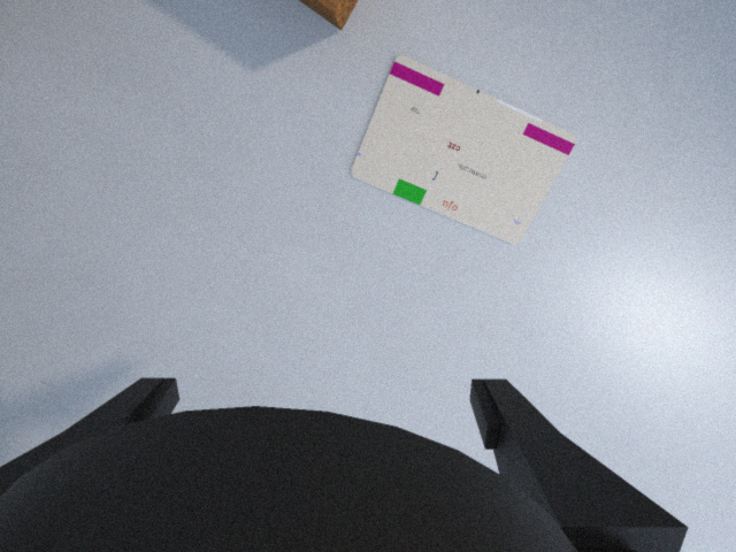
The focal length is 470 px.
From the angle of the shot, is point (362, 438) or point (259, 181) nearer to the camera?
point (362, 438)

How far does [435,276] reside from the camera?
22.8 cm

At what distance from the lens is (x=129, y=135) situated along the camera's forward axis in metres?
0.205

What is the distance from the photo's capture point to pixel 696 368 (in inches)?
9.64

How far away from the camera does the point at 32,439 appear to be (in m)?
0.266

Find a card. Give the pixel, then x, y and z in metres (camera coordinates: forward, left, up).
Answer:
(460, 151), at (0.206, -0.041, 0.055)

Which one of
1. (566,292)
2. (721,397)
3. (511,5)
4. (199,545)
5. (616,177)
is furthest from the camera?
(721,397)

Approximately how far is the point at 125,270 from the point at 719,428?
32.5cm

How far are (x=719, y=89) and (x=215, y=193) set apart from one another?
0.727ft

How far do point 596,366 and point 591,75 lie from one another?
0.143 meters

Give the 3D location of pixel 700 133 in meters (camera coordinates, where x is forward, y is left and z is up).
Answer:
(0.203, -0.144, 0.062)

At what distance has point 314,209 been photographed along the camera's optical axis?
0.216 m

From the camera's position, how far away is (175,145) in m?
0.207

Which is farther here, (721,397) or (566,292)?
(721,397)

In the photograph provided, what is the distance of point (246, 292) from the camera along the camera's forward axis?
0.232 meters

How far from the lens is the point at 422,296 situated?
23.2 cm

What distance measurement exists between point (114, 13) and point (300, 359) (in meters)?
0.173

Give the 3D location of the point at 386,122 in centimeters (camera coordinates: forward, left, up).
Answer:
(20.2, -0.8, 6.6)
